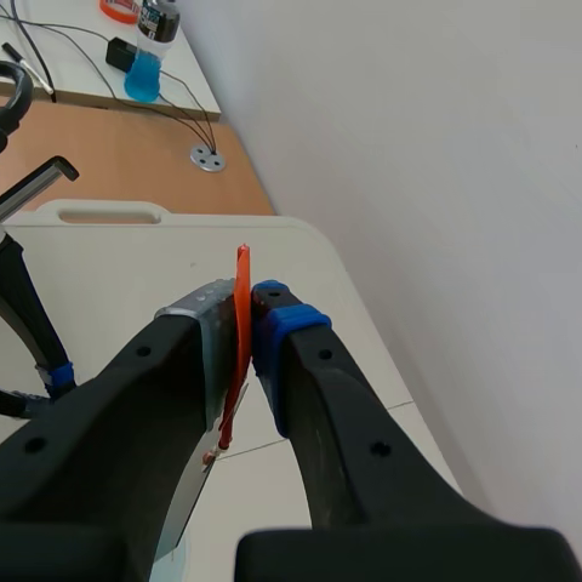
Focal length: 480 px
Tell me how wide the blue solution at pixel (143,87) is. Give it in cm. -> Somewhere near 6 cm.
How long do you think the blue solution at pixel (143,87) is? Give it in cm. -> Approximately 9 cm.
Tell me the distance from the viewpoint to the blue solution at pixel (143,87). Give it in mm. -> 937 mm, roughly.
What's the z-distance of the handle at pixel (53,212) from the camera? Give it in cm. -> Estimated at 46 cm.
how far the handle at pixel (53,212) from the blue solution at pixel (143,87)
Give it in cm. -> Looks like 58 cm.
